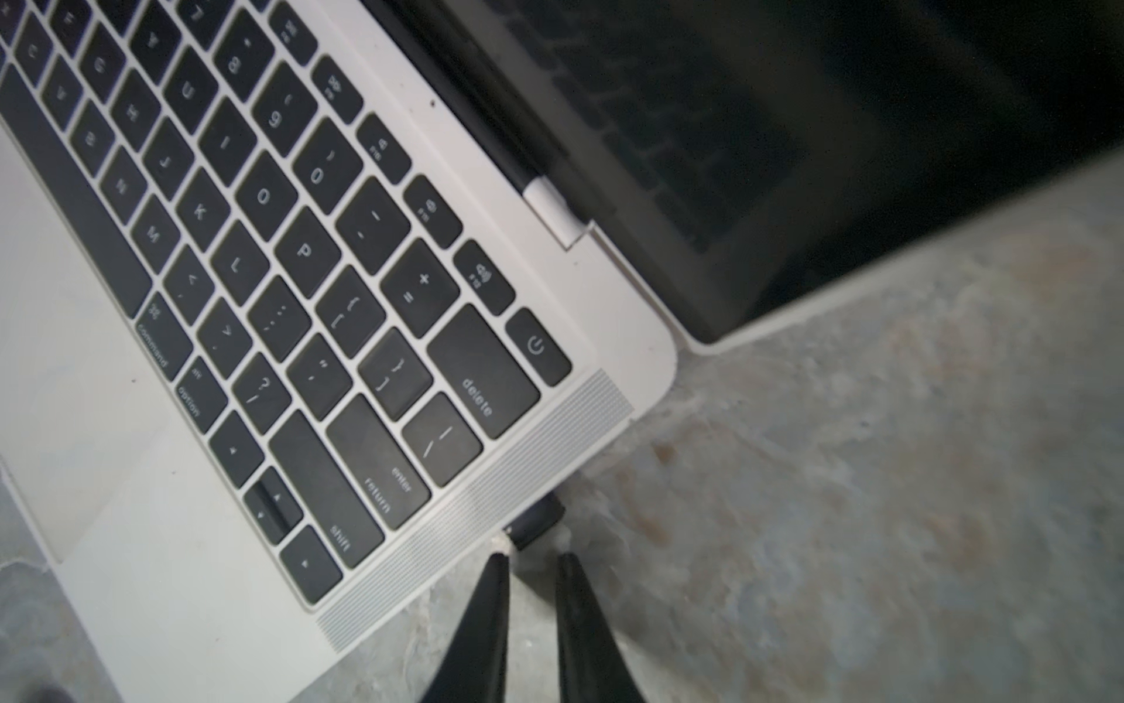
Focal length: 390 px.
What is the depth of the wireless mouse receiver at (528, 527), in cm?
10.5
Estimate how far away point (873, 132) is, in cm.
6.5
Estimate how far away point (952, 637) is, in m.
0.078
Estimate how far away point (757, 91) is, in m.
0.067
